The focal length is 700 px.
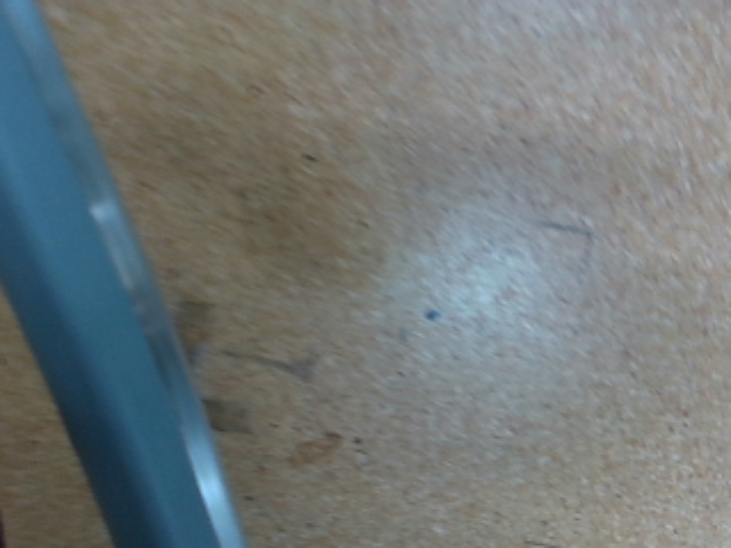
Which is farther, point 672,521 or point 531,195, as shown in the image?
point 672,521

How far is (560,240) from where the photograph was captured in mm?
199

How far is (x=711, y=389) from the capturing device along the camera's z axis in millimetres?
207

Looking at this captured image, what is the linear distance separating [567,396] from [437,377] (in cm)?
4.0

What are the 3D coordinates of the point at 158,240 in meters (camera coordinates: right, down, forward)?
(-0.065, -0.009, 0.209)

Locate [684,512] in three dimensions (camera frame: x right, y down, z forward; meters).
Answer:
(0.096, 0.075, 0.220)

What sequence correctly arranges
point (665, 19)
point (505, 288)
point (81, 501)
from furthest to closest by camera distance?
1. point (81, 501)
2. point (505, 288)
3. point (665, 19)

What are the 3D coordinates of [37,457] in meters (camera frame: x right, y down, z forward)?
(-0.113, 0.062, 0.235)

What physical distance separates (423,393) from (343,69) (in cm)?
9.9

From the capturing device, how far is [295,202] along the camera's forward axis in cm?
20.2

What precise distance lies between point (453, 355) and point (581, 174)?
0.212 feet

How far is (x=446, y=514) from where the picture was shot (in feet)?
0.75

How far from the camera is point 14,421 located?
231 millimetres

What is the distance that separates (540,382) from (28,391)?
163 mm

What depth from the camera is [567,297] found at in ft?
0.67

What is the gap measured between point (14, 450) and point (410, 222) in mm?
154

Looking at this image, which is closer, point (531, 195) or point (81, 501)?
point (531, 195)

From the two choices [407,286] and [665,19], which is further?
[407,286]

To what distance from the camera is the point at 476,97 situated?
19.0 cm

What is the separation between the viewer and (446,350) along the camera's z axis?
0.21 meters

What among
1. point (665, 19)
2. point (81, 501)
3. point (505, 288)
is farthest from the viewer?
point (81, 501)

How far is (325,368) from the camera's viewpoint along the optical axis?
217 mm

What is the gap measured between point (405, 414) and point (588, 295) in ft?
0.22
